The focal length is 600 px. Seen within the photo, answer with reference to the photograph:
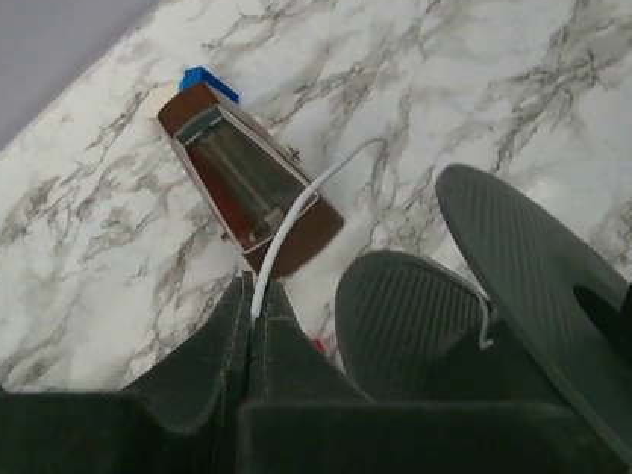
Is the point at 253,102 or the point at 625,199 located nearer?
the point at 625,199

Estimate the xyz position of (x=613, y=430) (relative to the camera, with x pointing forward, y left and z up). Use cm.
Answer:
(16.8, -8.1, -5.3)

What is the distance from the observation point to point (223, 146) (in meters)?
0.382

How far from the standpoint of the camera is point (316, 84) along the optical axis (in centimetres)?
58.3

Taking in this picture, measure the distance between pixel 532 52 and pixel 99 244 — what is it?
45.4 centimetres

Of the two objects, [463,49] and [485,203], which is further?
[463,49]

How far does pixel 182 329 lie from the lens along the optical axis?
0.544 meters

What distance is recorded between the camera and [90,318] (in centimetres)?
56.3

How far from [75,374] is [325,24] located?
422 millimetres

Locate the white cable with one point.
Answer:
(303, 199)

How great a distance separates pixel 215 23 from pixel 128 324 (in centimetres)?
32.7

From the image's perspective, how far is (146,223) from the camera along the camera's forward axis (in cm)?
57.8

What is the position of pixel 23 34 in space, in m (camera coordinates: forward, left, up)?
(0.560, 0.288, 0.200)

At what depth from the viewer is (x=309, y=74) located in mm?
587

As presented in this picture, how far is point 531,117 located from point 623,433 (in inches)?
16.34

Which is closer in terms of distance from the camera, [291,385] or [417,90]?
[291,385]

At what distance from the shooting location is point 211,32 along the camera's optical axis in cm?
62.1

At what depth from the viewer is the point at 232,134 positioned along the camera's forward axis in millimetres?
382
